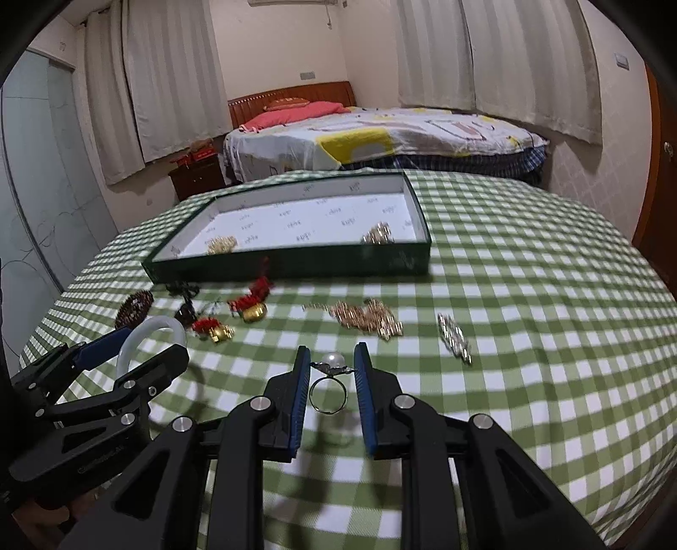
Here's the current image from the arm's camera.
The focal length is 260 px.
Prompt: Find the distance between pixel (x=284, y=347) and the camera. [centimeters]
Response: 18.5 centimeters

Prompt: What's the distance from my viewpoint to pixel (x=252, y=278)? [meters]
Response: 0.254 meters

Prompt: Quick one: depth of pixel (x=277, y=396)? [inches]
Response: 3.4 inches

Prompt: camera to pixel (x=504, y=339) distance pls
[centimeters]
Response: 15.4 centimeters

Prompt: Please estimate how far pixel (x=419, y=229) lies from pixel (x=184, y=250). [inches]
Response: 12.7 inches

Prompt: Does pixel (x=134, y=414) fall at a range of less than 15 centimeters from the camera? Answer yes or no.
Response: yes

